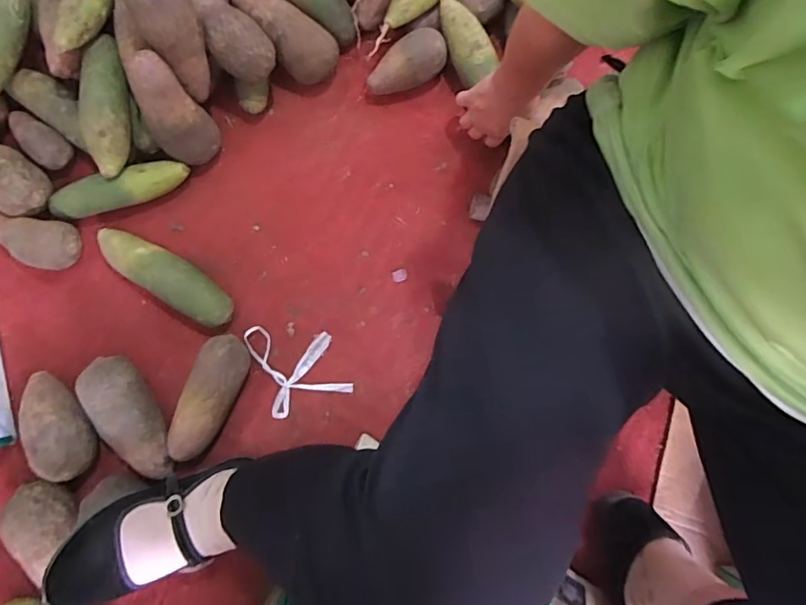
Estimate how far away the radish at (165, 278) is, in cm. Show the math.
Edges: (97, 232), (232, 319)
Real span: about 21.6 cm
Span in pixels = sqrt((232 - 97)^2 + (319 - 232)^2) = 161 px
Focal length: about 490 px
Distance from the camera = focal length * real span / span in pixels = 490 * 21.6 / 161 = 65.7 cm
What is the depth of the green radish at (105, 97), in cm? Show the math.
Edges: (100, 35), (109, 178)
Real span: about 19.4 cm
Span in pixels = sqrt((109 - 100)^2 + (178 - 35)^2) = 143 px
Distance from the camera = focal length * real span / span in pixels = 490 * 19.4 / 143 = 66.5 cm
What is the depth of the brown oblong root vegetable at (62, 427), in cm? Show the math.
Edges: (50, 373), (50, 483)
Real span: about 13.8 cm
Span in pixels = 483 - 373 = 110 px
Distance from the camera = focal length * real span / span in pixels = 490 * 13.8 / 110 = 61.5 cm
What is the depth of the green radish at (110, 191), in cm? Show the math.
Edges: (48, 207), (190, 171)
Real span: about 20.6 cm
Span in pixels = sqrt((190 - 48)^2 + (207 - 171)^2) = 146 px
Distance from the camera = focal length * real span / span in pixels = 490 * 20.6 / 146 = 69.1 cm
